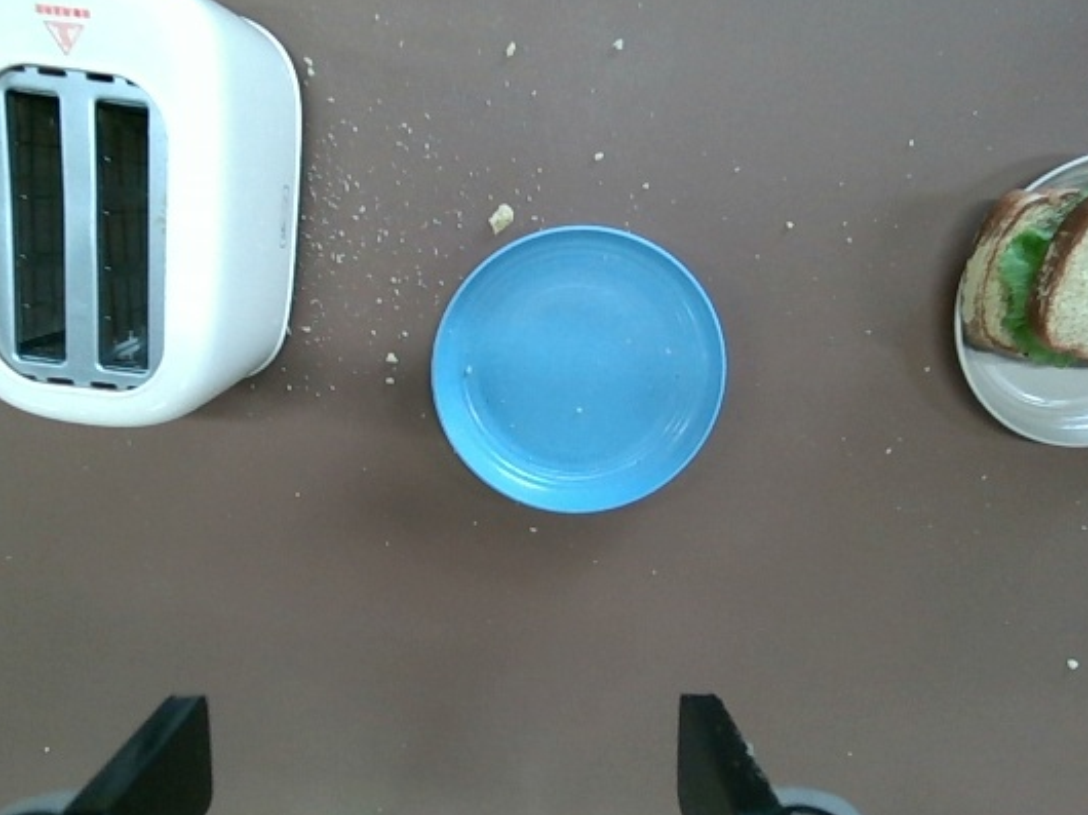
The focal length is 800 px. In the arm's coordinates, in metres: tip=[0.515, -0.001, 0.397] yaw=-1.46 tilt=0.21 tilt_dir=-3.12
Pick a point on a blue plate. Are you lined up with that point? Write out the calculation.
Blue plate: pixel (579, 360)
Where the gripper would land: (493, 332)
Gap right in the image ≈ 0.059 m
Gap up in the image ≈ -0.021 m
Image right, in the arm's axes = (cos(yaw), sin(yaw)) = (cos(-1.46), sin(-1.46)) = (0.111, -0.994)
Image up, in the arm's axes = (-sin(yaw), cos(yaw)) = (0.994, 0.111)
Move = gap right · image right + gap up · image up = 0.059 · (0.111, -0.994) + (-0.021) · (0.994, 0.111) = (-0.014, -0.061) m
New position = tip + move = (0.515, -0.001) + (-0.014, -0.061) = (0.501, -0.062) m
Length of the move = √((-0.014)² + (-0.061)²) = 0.063 m
Lined up (within 0.02 m)? 0.063 ≥ 0.02, so no
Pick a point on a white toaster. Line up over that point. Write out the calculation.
White toaster: pixel (124, 115)
Where the gripper would land: (493, 332)
Gap right in the image ≈ -0.169 m
Gap up in the image ≈ 0.135 m
Image right, in the arm's axes = (cos(yaw), sin(yaw)) = (cos(-1.46), sin(-1.46)) = (0.111, -0.994)
Image up, in the arm's axes = (-sin(yaw), cos(yaw)) = (0.994, 0.111)
Move = gap right · image right + gap up · image up = -0.169 · (0.111, -0.994) + 0.135 · (0.994, 0.111) = (0.115, 0.183) m
New position = tip + move = (0.515, -0.001) + (0.115, 0.183) = (0.630, 0.182) m
Length of the move = √(0.115² + 0.183²) = 0.216 m
Already lined up (within 0.02 m)? 0.216 ≥ 0.02, so no
